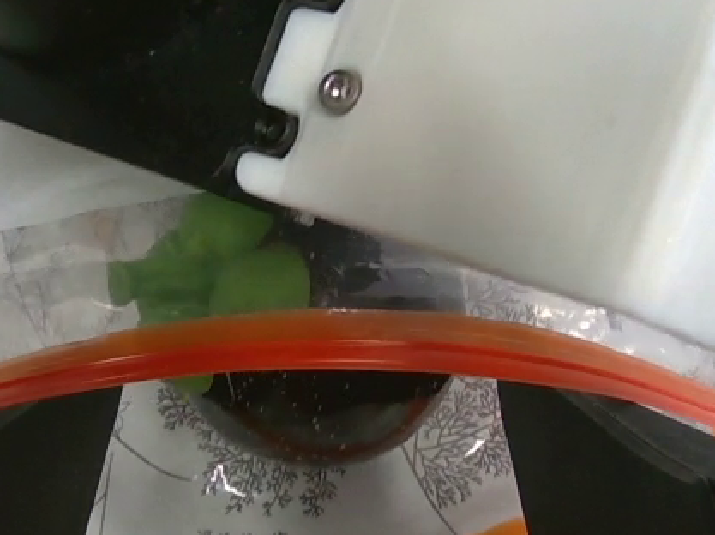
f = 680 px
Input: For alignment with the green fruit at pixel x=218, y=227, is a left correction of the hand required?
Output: yes
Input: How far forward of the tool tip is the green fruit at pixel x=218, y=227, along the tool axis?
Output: Approx. 0.011 meters.
